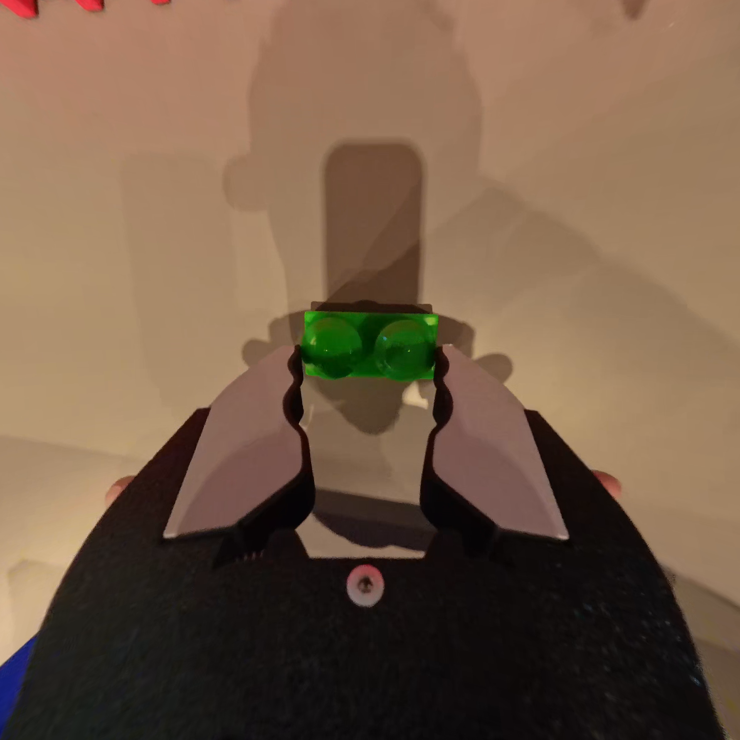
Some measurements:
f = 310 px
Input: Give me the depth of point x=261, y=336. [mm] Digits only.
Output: 171
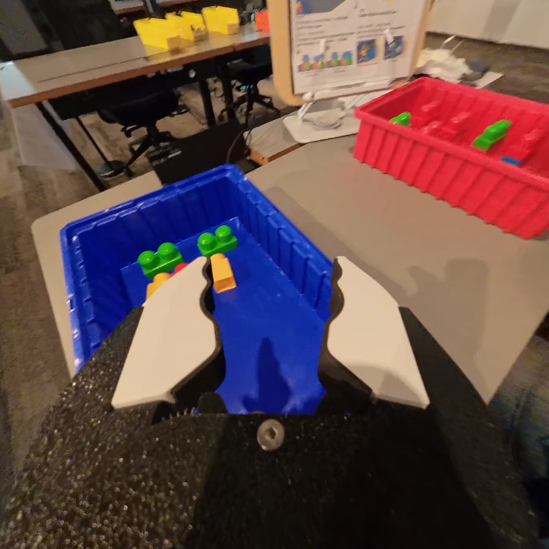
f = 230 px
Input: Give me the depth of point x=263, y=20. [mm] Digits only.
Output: 1580
